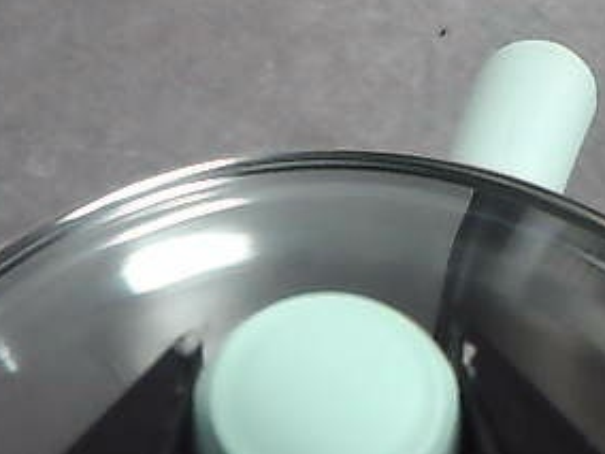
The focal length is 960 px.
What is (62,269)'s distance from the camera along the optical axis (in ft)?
0.582

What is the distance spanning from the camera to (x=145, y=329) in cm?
18.1

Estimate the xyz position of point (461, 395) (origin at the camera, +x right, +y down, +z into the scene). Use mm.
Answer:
(17, 18, 106)

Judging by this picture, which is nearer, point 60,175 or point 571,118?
point 571,118

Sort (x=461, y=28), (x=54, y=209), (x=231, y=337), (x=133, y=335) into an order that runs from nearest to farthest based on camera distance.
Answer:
(x=231, y=337), (x=133, y=335), (x=54, y=209), (x=461, y=28)

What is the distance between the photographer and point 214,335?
183 mm

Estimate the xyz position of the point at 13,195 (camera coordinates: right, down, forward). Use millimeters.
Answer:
(-111, -13, 378)

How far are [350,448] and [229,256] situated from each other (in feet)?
0.288

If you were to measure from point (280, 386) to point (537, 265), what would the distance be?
8.6cm

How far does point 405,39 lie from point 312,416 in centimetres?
35.4

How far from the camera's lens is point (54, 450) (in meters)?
0.167

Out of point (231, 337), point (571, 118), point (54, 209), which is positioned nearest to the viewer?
point (231, 337)

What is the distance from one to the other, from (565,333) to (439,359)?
0.237 ft

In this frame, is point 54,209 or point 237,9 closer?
point 54,209

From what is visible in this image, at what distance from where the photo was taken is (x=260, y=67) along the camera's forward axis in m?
0.427

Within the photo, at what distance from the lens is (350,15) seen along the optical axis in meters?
0.452

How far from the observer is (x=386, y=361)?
0.111 meters

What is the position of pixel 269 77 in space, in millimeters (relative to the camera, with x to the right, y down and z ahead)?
(-15, -66, 423)

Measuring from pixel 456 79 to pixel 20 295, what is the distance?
286 millimetres

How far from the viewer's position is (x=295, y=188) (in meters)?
0.192

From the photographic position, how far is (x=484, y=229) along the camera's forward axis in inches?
7.32

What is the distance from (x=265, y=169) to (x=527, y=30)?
11.36 inches
